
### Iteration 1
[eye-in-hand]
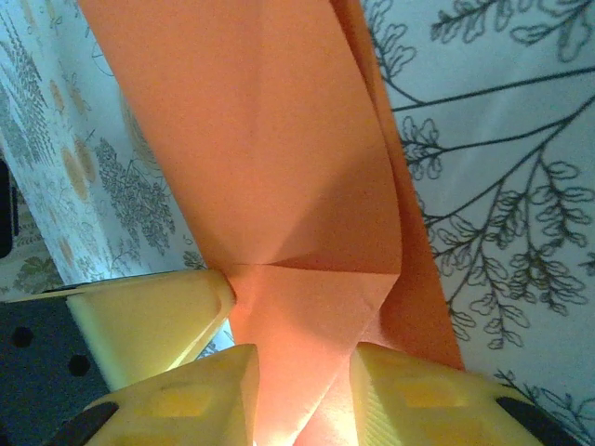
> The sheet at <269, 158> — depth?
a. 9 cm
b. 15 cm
a.
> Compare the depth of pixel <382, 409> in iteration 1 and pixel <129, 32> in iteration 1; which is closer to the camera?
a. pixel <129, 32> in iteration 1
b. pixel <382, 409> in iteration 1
b.
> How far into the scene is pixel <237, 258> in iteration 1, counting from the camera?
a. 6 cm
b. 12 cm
b.

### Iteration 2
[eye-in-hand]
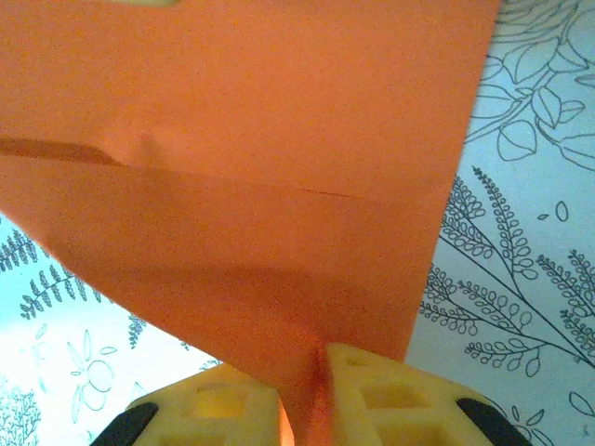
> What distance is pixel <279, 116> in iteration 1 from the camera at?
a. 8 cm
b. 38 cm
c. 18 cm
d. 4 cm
a.

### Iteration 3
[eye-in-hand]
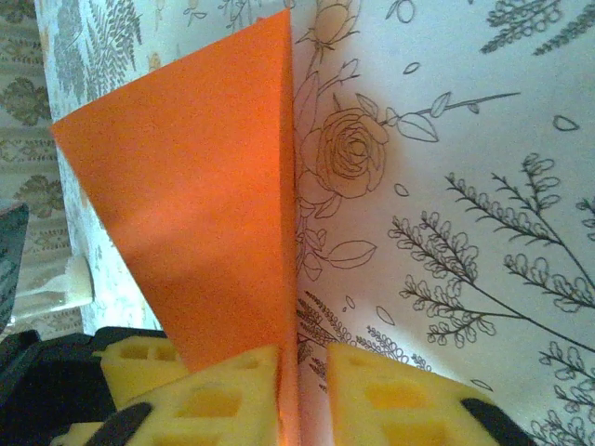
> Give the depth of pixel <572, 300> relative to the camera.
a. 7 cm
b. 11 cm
a.
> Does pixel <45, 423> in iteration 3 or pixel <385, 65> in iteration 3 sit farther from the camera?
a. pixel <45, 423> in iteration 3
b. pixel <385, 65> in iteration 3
a.
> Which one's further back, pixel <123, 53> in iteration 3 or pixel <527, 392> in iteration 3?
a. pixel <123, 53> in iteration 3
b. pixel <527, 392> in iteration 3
a.
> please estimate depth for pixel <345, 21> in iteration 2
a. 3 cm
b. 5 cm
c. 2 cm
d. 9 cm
d.
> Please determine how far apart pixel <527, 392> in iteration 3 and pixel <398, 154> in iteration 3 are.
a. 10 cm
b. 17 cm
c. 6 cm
c.
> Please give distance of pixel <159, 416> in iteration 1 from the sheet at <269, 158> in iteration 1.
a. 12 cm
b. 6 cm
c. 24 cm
b.
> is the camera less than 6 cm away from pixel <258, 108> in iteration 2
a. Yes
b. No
b.
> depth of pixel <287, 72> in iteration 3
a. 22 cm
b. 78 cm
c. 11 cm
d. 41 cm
c.
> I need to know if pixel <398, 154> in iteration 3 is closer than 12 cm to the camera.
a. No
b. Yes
b.
